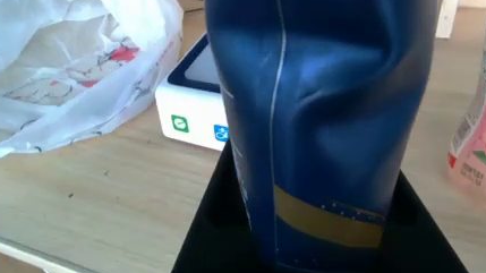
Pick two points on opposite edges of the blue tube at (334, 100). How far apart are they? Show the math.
Physical span: about 3.0 cm
Endpoints: (223, 100), (420, 100)
Span in the image = 420 - 223 = 197 px
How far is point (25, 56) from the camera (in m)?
0.522
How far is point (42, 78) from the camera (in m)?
0.493
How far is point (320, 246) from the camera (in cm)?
6.6
